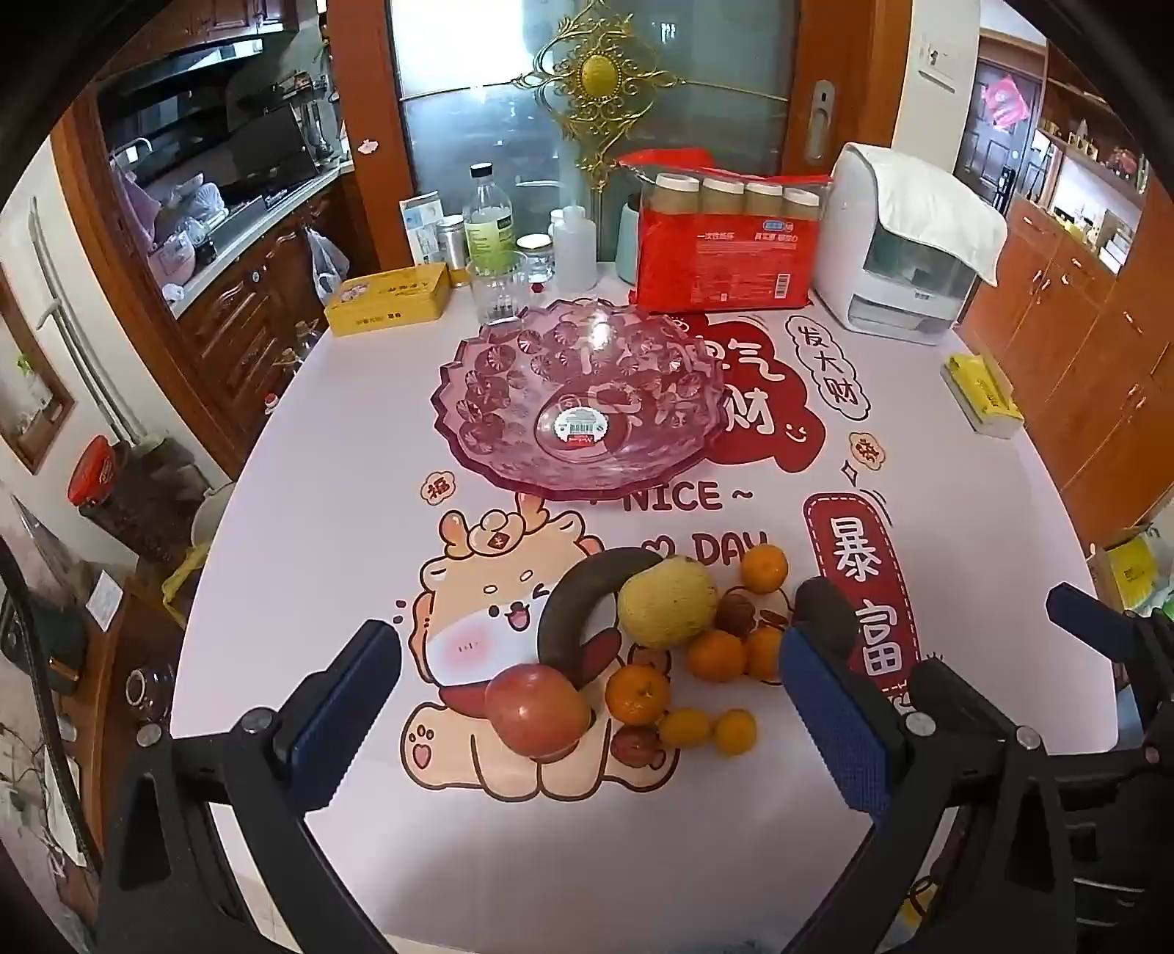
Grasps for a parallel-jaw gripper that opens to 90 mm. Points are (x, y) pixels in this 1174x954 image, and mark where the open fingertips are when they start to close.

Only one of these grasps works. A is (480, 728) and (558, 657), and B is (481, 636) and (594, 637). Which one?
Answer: A

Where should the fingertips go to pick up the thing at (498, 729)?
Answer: [[492, 749], [579, 674]]

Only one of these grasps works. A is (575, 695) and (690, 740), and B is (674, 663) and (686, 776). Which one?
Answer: B

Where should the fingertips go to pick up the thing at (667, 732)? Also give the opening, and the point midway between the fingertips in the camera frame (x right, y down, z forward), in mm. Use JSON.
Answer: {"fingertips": [[614, 668], [693, 757]], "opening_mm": 90, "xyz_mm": [50, 155, 296]}

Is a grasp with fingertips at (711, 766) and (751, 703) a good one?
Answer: Yes

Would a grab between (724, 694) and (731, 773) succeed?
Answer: Yes

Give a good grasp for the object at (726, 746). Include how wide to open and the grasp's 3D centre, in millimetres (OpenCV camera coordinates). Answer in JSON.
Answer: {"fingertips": [[721, 699], [739, 768]], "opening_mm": 56, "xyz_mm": [107, 173, 286]}

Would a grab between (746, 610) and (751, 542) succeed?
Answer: No

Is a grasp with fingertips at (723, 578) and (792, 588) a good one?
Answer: Yes

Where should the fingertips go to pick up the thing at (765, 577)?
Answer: [[730, 555], [786, 598]]

